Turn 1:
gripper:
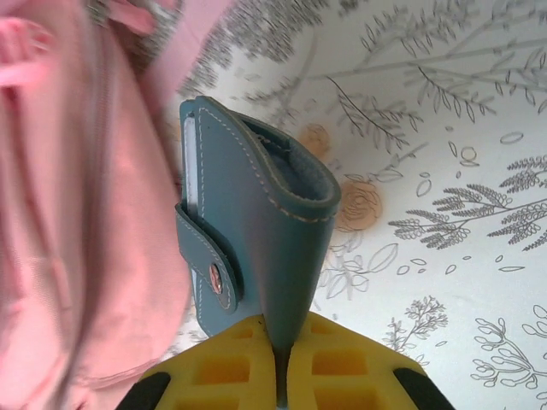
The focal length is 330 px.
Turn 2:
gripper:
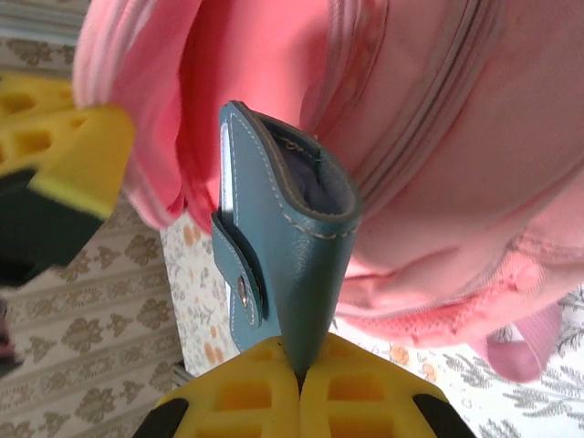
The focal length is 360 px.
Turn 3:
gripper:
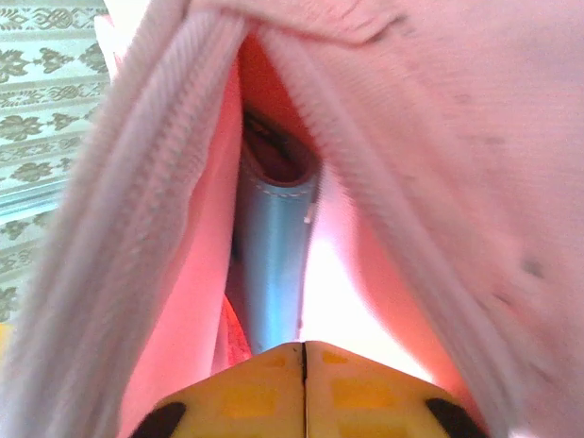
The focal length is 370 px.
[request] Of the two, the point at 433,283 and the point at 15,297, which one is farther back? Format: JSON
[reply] {"value": "point at 15,297"}
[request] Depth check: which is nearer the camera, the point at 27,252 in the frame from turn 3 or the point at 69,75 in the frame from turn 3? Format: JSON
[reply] {"value": "point at 69,75 in the frame from turn 3"}
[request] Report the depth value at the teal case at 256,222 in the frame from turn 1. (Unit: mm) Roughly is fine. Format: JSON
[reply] {"value_mm": 75}
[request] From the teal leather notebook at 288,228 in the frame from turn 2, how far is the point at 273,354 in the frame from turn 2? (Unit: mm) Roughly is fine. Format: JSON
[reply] {"value_mm": 31}
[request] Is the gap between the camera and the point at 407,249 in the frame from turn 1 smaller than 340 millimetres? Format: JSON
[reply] {"value": true}
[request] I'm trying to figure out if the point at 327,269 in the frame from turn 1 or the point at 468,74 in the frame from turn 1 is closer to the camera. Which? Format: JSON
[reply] {"value": "point at 468,74 in the frame from turn 1"}
